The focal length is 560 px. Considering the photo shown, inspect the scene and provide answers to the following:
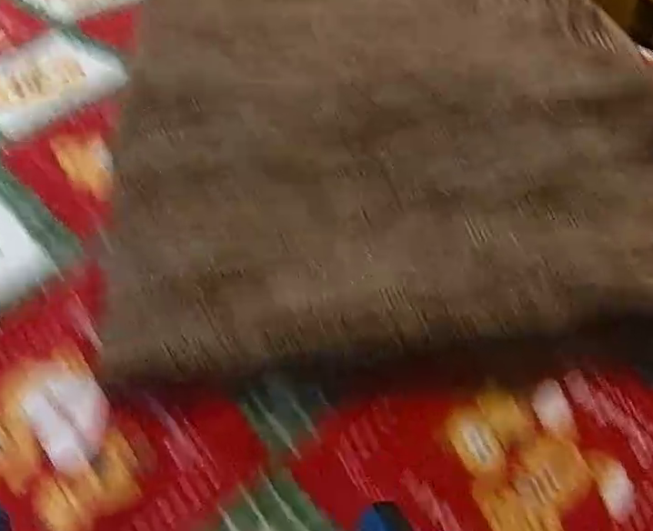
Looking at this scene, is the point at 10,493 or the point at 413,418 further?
the point at 413,418

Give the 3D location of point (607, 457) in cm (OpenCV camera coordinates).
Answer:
(9.0, 5.2, 14.9)

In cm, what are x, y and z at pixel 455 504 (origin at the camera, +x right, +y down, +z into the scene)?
(3.6, 5.9, 13.4)

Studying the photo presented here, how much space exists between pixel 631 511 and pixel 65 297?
0.185 meters

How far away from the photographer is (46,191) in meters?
0.185

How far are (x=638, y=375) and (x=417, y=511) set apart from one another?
3.88 inches

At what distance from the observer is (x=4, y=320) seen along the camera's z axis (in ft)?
0.478

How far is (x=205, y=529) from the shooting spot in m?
0.119

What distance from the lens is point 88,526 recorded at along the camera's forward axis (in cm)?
11.2

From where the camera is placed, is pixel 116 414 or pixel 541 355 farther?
pixel 541 355

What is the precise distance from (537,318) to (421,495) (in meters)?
0.058

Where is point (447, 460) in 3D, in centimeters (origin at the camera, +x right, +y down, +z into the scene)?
(3.4, 5.0, 14.2)

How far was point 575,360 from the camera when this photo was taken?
0.558 ft

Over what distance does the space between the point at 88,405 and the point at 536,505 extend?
4.94 inches

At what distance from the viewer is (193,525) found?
119 millimetres

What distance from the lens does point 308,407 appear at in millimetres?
146

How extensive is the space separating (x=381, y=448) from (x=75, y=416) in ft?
0.268

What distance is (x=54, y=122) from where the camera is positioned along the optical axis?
0.703 ft

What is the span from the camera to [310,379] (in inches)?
5.96

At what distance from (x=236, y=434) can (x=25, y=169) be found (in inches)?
5.31
